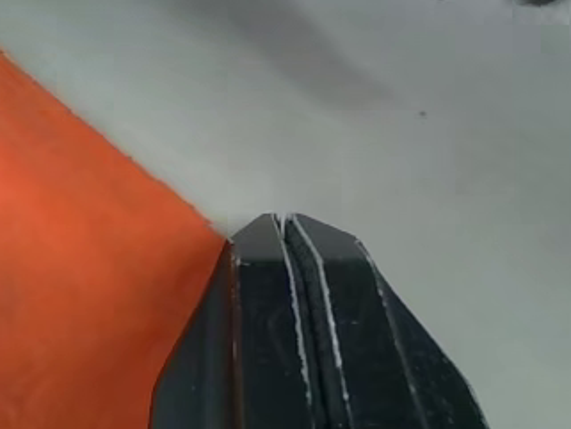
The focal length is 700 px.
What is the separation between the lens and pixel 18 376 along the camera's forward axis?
8.1 cm

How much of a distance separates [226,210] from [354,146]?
26 millimetres

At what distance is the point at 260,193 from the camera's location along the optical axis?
108 mm

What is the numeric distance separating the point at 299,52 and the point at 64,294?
0.199 feet

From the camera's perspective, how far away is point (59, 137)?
0.10 m

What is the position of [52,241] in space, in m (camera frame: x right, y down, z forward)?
(-0.031, 0.004, 0.090)

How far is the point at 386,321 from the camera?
0.07 meters

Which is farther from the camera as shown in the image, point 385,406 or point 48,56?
point 48,56

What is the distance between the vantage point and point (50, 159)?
0.10 meters

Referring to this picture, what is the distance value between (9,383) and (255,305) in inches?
1.30

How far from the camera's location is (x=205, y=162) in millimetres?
107

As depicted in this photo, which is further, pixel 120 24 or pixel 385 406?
pixel 120 24

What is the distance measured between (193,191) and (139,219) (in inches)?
0.51

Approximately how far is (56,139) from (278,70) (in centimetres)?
4.0

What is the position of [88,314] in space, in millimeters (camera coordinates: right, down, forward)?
(-25, 13, 87)

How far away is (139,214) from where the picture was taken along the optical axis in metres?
0.10

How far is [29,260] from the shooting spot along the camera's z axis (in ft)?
0.29

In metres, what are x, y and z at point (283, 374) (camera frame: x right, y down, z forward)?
(0.000, 0.014, 0.063)

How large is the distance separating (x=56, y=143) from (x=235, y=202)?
2.8 cm

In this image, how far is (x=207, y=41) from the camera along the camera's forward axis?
117mm

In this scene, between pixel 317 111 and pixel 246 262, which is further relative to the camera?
pixel 317 111
